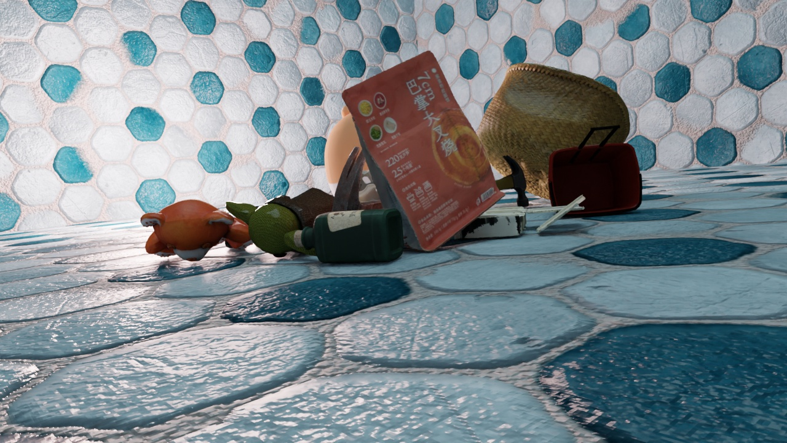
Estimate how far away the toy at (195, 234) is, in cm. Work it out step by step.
Edge pixels: (147, 252), (244, 222)
True size ≈ 15.2 cm
Size in pixels = sqrt((244 - 147)^2 + (252 - 222)^2) = 102 px
Focal length ≈ 560 px
Distance = focal length * true size / size in pixels = 560 * 15.2 / 102 = 83.5 cm
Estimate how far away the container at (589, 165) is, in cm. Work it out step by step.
Edge pixels: (548, 173), (641, 174)
True size ≈ 15.5 cm
Size in pixels = sqrt((641 - 548)^2 + (174 - 173)^2) = 93 px
Distance = focal length * true size / size in pixels = 560 * 15.5 / 93 = 93.3 cm
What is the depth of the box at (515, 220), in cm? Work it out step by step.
Edge pixels: (454, 238), (584, 197)
True size ≈ 19.9 cm
Size in pixels = sqrt((584 - 454)^2 + (238 - 197)^2) = 136 px
Distance = focal length * true size / size in pixels = 560 * 19.9 / 136 = 81.9 cm
